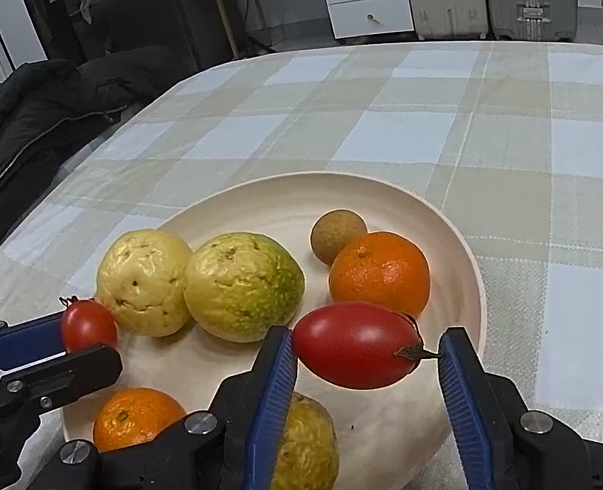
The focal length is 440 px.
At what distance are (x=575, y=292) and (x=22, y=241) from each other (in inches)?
18.04

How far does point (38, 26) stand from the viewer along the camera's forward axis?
7.438 ft

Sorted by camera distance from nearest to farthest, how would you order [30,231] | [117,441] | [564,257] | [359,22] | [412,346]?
[412,346]
[117,441]
[564,257]
[30,231]
[359,22]

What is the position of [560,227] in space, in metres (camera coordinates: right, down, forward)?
(0.134, -0.009, 0.198)

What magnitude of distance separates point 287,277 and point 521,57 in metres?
0.35

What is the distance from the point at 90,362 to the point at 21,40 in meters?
3.30

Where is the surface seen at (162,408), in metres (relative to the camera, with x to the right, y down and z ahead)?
(-0.054, 0.061, 0.151)

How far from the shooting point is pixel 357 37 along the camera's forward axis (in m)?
1.68

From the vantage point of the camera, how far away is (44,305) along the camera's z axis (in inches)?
11.34

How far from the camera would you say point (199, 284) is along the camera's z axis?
174 mm

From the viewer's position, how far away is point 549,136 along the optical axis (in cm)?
25.7

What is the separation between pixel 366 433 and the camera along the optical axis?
0.497ft

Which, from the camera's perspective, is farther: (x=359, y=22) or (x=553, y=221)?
(x=359, y=22)

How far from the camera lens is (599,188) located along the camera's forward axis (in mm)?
207

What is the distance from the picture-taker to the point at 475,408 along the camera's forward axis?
0.259 feet

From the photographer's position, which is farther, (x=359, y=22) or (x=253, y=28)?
(x=253, y=28)

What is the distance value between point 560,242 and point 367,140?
0.548 feet
